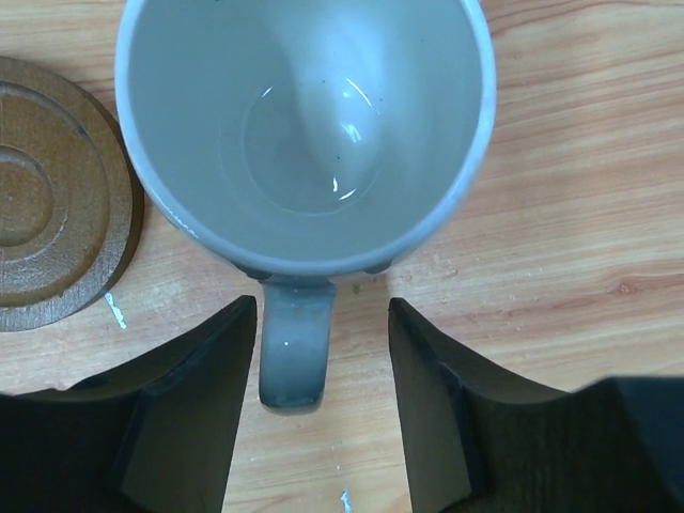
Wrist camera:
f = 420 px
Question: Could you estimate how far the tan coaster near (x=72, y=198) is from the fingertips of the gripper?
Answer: Roughly 112 mm

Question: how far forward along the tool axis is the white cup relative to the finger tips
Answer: Roughly 44 mm

